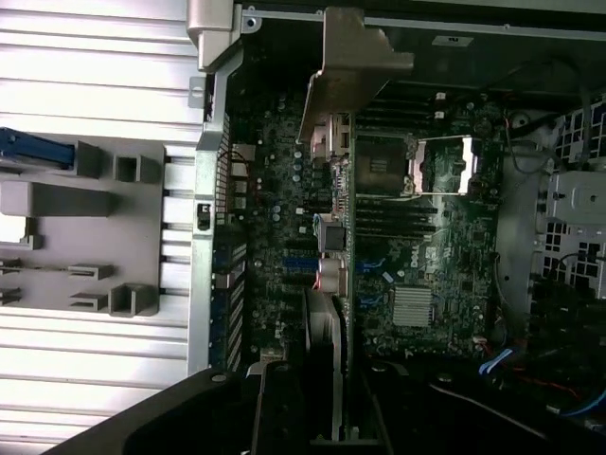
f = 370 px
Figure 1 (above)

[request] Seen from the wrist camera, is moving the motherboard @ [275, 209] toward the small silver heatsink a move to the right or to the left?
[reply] right
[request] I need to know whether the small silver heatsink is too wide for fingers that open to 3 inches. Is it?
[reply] no
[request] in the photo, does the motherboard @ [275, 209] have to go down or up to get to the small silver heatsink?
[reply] down
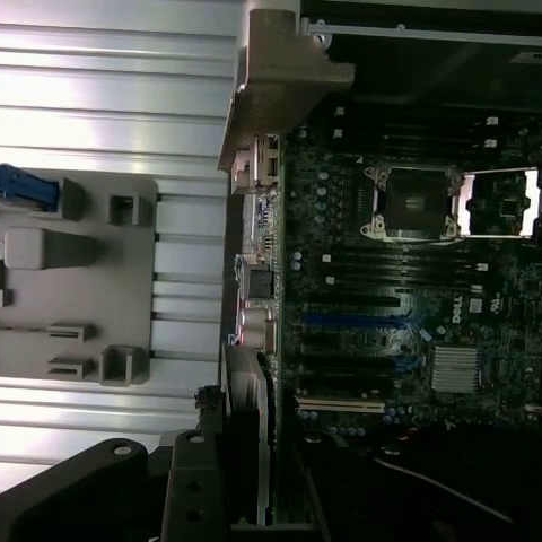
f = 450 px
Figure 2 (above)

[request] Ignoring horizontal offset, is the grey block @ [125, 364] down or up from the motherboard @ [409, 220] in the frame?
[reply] down
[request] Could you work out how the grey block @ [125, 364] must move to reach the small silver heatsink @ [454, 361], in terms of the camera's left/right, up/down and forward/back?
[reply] 12.6 inches to the right, then 0.1 inches up, then 0.1 inches back
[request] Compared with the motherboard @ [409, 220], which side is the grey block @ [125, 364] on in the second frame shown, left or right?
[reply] left
